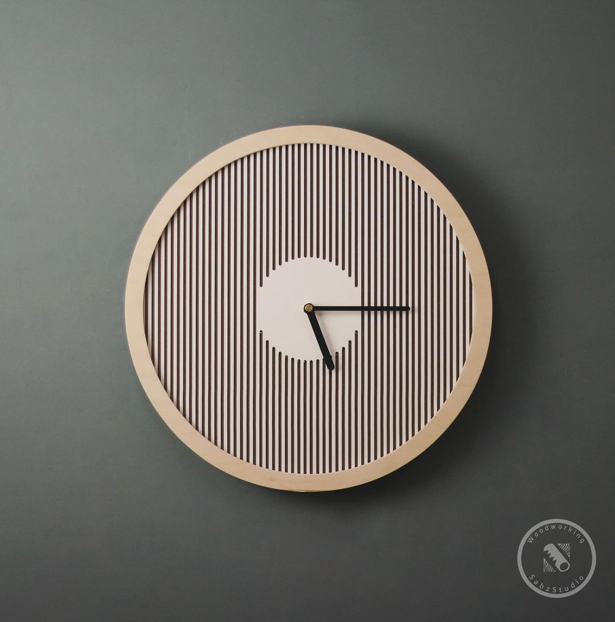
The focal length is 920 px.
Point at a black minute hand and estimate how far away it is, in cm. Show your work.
Location: (356, 307)
Opposite edges: (313, 307), (409, 308)
Size in pixels = sqrt((409 - 313)^2 + (308 - 307)^2) = 96 px
True size: about 9.8 cm
Depth = focal length * true size / size in pixels = 920 * 9.8 / 96 = 93.9 cm
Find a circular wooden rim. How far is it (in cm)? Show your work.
Location: (164, 219)
Opposite edges: (134, 254), (482, 361)
Size in pixels = sqrt((482 - 134)^2 + (361 - 254)^2) = 364 px
True size: about 37.7 cm
Depth = focal length * true size / size in pixels = 920 * 37.7 / 364 = 95.3 cm
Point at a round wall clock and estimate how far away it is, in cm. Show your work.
Location: (307, 307)
Opposite edges: (128, 285), (488, 332)
Size in pixels = sqrt((488 - 128)^2 + (332 - 285)^2) = 363 px
True size: about 37.8 cm
Depth = focal length * true size / size in pixels = 920 * 37.8 / 363 = 95.8 cm
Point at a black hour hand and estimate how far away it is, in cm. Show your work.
Location: (319, 336)
Opposite edges: (307, 303), (332, 370)
Size in pixels = sqrt((332 - 307)^2 + (370 - 303)^2) = 72 px
True size: about 7.3 cm
Depth = focal length * true size / size in pixels = 920 * 7.3 / 72 = 93.3 cm
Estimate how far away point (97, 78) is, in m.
0.996
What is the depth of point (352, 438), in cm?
94.5
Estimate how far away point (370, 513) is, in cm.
97.4
